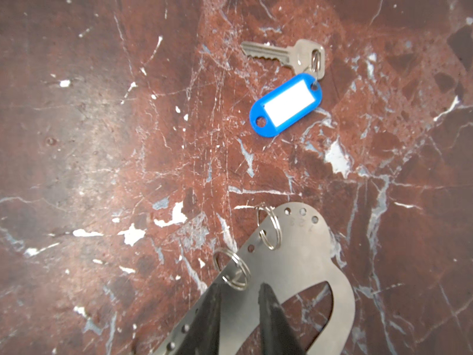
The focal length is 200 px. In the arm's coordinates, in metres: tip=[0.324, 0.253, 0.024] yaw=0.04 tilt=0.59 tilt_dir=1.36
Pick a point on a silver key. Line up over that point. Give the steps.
Silver key: pixel (302, 57)
Where the gripper would land: (230, 280)
Offset right in the picture ~ 0.045 m
Offset up in the picture ~ 0.123 m
Picture right, in the arm's axes = (cos(yaw), sin(yaw)) = (cos(0.04), sin(0.04)) = (0.999, 0.040)
Picture up, in the arm's axes = (-sin(yaw), cos(yaw)) = (-0.040, 0.999)
Move = offset right * picture right + offset up * picture up = 0.045 * (0.999, 0.040) + 0.123 * (-0.040, 0.999) = (0.040, 0.125) m
Target = tip + move = (0.324, 0.253) + (0.040, 0.125) = (0.364, 0.378) m
Length of the move = sqrt(0.040**2 + 0.125**2) = 0.131 m
Lined up to begin with (within 0.02 m)? 0.131 >= 0.02, so no
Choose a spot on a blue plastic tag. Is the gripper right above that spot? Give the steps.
Blue plastic tag: pixel (293, 100)
Where the gripper would land: (230, 280)
Offset right in the picture ~ 0.037 m
Offset up in the picture ~ 0.097 m
Picture right, in the arm's axes = (cos(yaw), sin(yaw)) = (cos(0.04), sin(0.04)) = (0.999, 0.040)
Picture up, in the arm's axes = (-sin(yaw), cos(yaw)) = (-0.040, 0.999)
Move = offset right * picture right + offset up * picture up = 0.037 * (0.999, 0.040) + 0.097 * (-0.040, 0.999) = (0.033, 0.098) m
Target = tip + move = (0.324, 0.253) + (0.033, 0.098) = (0.357, 0.351) m
Length of the move = sqrt(0.033**2 + 0.098**2) = 0.103 m
Lined up (within 0.02 m)? 0.103 >= 0.02, so no
